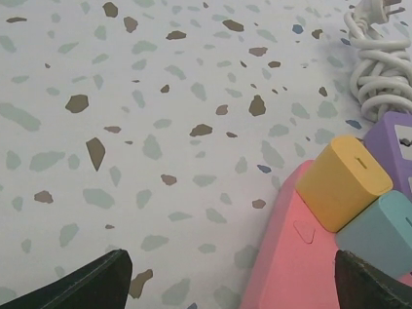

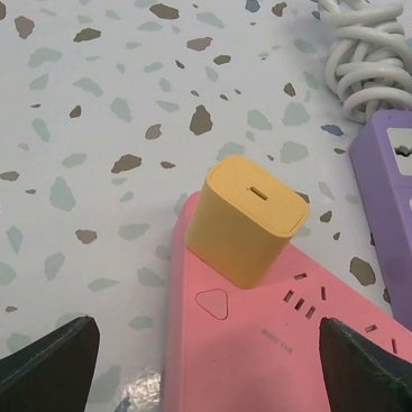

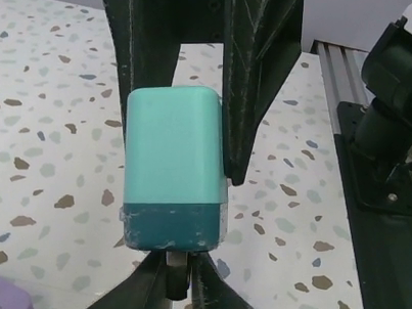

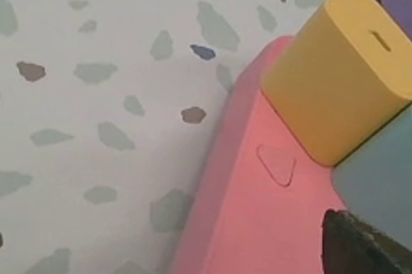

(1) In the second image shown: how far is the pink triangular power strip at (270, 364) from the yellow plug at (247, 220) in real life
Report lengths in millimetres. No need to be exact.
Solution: ~61 mm
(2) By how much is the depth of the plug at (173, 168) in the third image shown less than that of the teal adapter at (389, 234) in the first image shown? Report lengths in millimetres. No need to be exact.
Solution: 96 mm
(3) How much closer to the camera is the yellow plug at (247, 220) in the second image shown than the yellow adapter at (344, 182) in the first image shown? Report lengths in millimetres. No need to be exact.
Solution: 41 mm
